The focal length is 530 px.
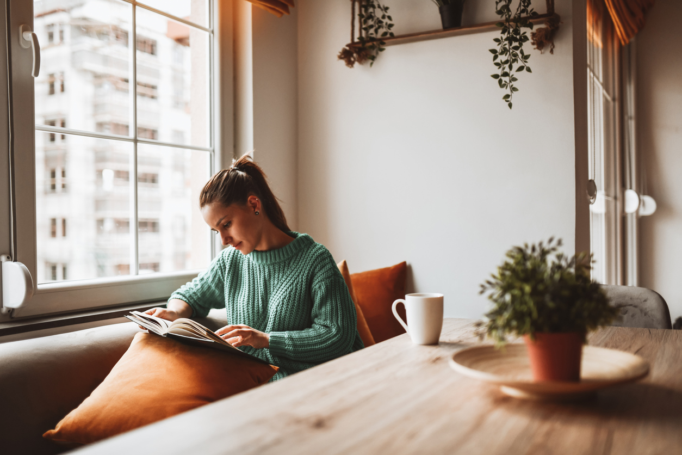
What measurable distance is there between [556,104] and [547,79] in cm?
11

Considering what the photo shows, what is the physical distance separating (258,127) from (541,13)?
1.27 meters

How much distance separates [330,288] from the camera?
1576 millimetres

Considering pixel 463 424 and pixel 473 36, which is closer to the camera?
pixel 463 424

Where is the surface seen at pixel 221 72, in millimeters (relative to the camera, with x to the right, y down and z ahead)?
(-521, -675, 2328)

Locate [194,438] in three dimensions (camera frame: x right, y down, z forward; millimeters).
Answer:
(-165, 238, 602)

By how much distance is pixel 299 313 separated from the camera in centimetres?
162

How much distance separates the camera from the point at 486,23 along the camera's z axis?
220cm

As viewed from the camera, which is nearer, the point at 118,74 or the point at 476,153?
the point at 118,74

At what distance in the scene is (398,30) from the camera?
242 centimetres

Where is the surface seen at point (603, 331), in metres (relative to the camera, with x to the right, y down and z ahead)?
(0.62, 0.25, 1.27)

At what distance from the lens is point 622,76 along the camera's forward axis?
360 cm

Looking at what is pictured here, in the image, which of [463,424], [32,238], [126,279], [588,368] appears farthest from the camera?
[126,279]

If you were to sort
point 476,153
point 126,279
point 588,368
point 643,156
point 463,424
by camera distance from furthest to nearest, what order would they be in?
point 643,156, point 476,153, point 126,279, point 588,368, point 463,424

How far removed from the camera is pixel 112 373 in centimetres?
133

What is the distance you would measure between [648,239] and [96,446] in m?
3.95

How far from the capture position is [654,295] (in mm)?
1771

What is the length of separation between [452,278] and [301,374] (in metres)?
1.53

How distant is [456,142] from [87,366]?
165cm

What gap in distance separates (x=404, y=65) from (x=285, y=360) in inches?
58.1

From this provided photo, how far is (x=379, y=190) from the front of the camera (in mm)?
2475

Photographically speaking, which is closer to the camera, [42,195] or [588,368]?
[588,368]

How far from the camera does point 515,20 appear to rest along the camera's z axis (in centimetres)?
210
